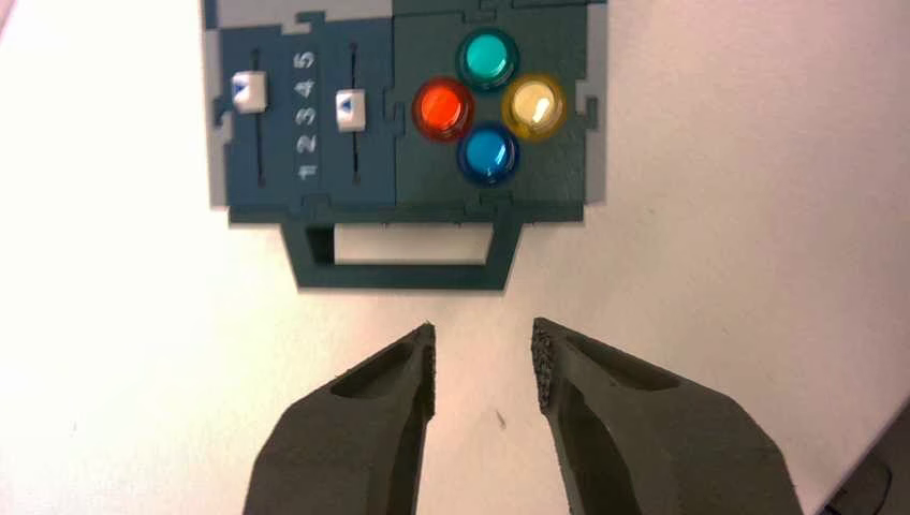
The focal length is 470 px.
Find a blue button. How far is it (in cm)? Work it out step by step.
Position in the image: (487, 153)
Edges: (467, 179), (509, 133)
Span in pixels = sqrt((509 - 467)^2 + (179 - 133)^2) = 62 px
True span: about 3.1 cm
Depth = focal length * true span / span in pixels = 470 * 3.1 / 62 = 23.5 cm
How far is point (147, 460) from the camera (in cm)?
38.1
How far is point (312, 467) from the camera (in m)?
0.070
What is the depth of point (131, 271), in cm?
36.8
